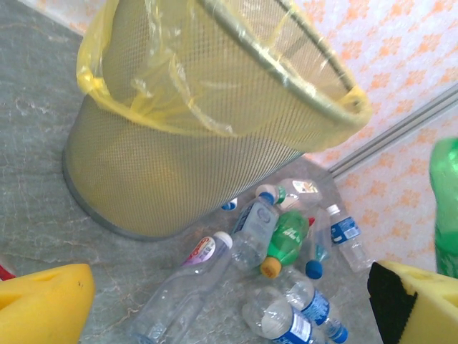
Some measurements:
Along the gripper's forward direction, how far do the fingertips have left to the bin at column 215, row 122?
The axial distance from the jaws to the bin at column 215, row 122 is 0.13 m.

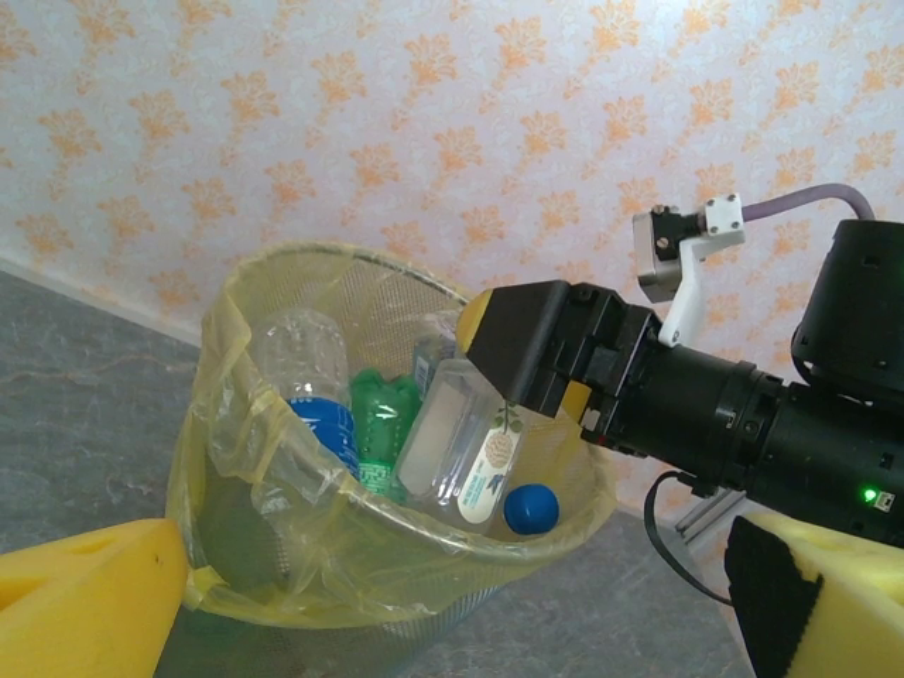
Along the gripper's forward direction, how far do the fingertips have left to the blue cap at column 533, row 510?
The axial distance from the jaws to the blue cap at column 533, row 510 is 0.19 m.

